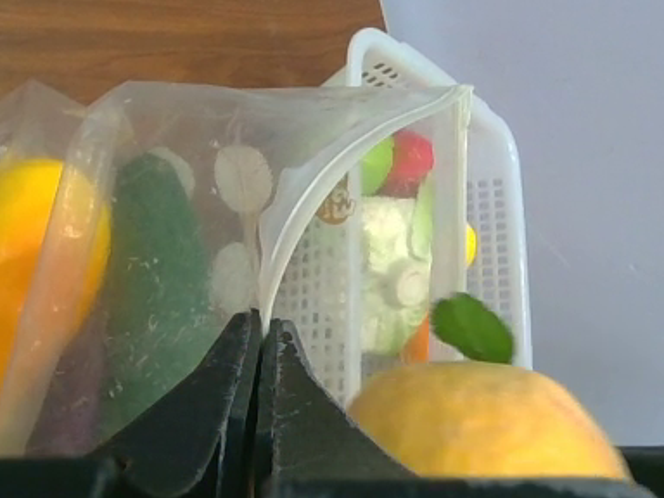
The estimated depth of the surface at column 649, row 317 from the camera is 0.658 m.
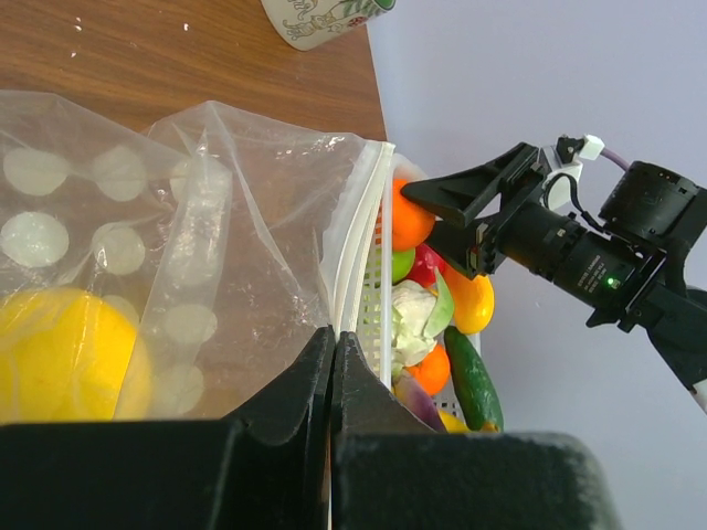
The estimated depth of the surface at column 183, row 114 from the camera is 0.333 m.
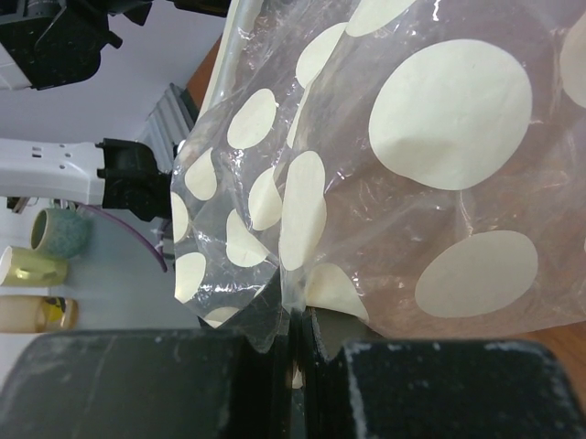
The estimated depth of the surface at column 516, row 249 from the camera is 0.097 m.
